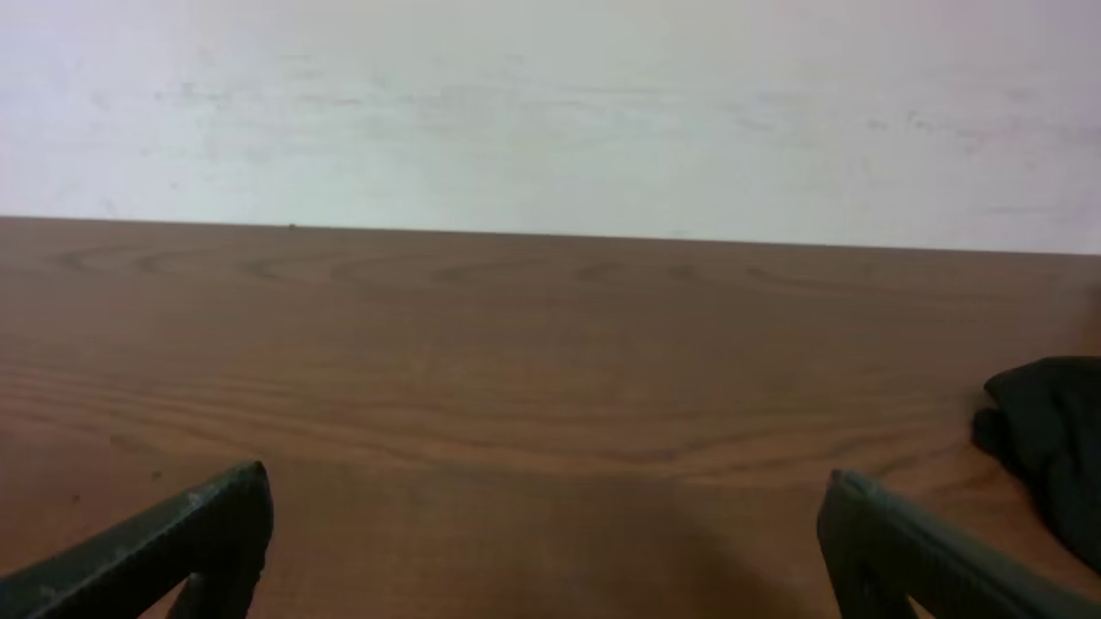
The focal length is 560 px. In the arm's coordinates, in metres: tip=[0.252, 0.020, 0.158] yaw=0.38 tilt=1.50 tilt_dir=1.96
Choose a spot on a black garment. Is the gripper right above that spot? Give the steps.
Black garment: at (1038, 432)
Where the gripper would land: below the image
Error right in the image ≈ 0.273 m
Error up in the image ≈ 0.176 m
Image right, in the arm's axes = (cos(yaw), sin(yaw)) = (cos(0.38), sin(0.38)) = (0.929, 0.371)
Image up, in the arm's axes = (-sin(yaw), cos(yaw)) = (-0.371, 0.929)
Move = error right · image right + error up · image up = 0.273 · (0.929, 0.371) + 0.176 · (-0.371, 0.929) = (0.188, 0.265) m
New position = tip + move = (0.252, 0.020) + (0.188, 0.265) = (0.440, 0.285) m
Length of the move = √(0.188² + 0.265²) = 0.325 m
Lined up (within 0.02 m)? 0.325 ≥ 0.02, so no
